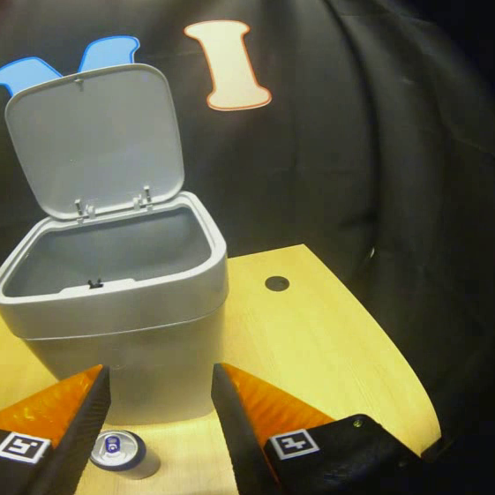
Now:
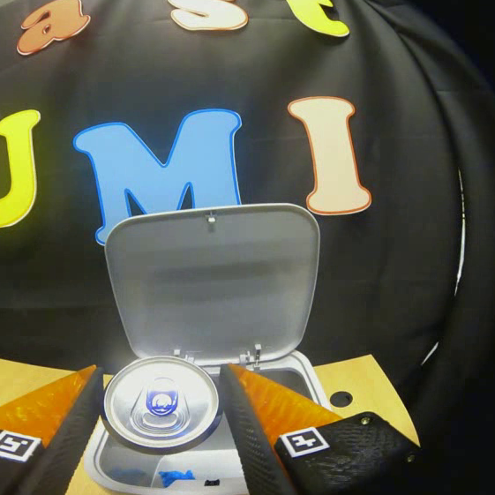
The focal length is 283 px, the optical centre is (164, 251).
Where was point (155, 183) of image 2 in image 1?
hidden
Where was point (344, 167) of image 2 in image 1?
[241, 72]
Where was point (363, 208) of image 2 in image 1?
[264, 104]
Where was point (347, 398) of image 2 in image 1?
[283, 283]
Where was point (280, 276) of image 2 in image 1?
[153, 127]
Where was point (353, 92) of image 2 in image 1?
[251, 17]
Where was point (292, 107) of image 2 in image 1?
[188, 29]
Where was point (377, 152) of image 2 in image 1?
[275, 61]
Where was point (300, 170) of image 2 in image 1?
[198, 77]
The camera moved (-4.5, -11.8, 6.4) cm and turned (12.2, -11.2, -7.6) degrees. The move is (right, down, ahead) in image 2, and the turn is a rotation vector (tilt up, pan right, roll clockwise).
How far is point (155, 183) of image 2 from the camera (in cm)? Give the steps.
Match in image 1: hidden, so can't triangulate
Depth by eye ~ 54.1 cm
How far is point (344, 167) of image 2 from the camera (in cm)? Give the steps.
Match in image 1: (241, 72)
Lens distortion: too large to triangulate
Depth by eye ~ 48.8 cm
